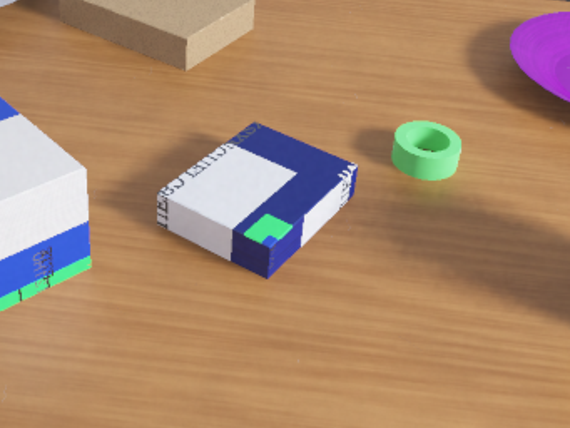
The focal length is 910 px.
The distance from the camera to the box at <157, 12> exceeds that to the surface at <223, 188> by 7 in.
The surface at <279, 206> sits 22 in from the camera.
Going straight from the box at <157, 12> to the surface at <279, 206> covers 11 in.
